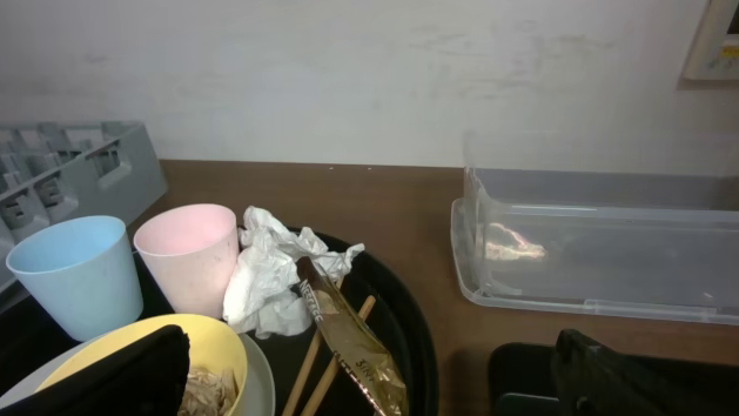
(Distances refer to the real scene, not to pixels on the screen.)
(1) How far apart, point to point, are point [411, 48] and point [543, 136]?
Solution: 22.2 cm
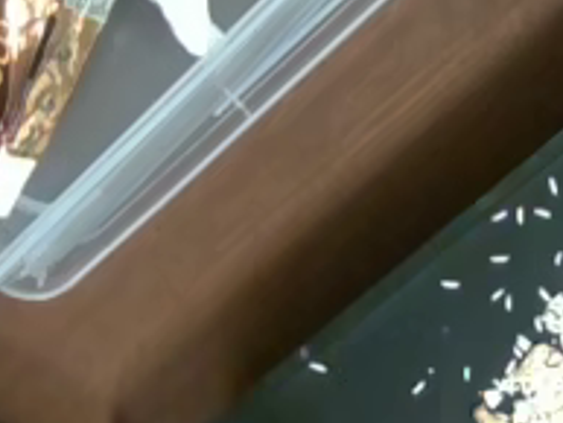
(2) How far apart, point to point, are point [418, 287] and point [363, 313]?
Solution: 2.4 cm
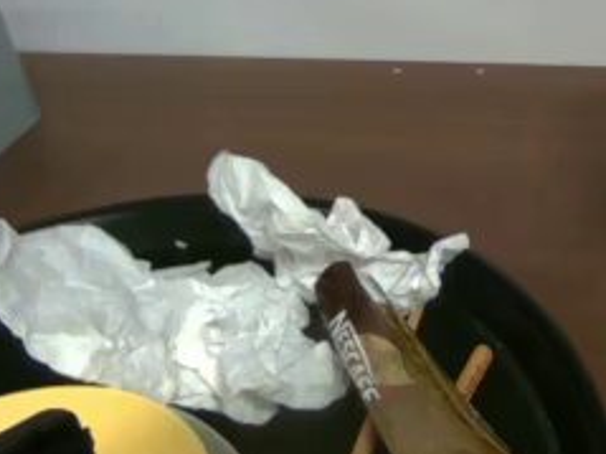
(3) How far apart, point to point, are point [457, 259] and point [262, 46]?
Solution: 35.6 cm
